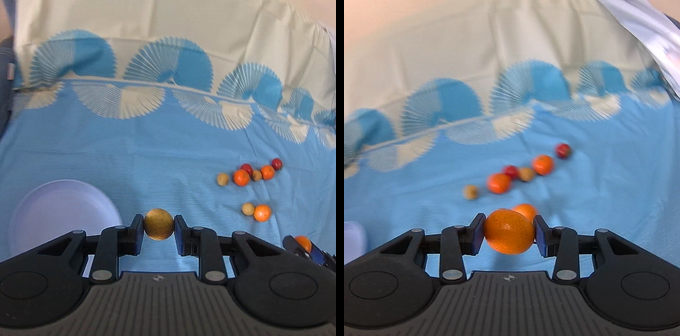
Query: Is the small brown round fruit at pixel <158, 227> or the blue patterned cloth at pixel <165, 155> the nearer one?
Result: the small brown round fruit
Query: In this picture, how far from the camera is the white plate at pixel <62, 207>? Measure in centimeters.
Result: around 29.5 centimetres
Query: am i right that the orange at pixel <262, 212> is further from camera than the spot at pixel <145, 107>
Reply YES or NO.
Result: NO
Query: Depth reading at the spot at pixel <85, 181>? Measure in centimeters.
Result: around 34.1 centimetres
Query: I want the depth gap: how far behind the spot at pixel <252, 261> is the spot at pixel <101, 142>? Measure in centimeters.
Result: around 33.3 centimetres
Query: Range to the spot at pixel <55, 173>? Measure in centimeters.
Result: around 33.2 centimetres
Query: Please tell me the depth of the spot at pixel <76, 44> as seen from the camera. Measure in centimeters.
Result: around 39.5 centimetres
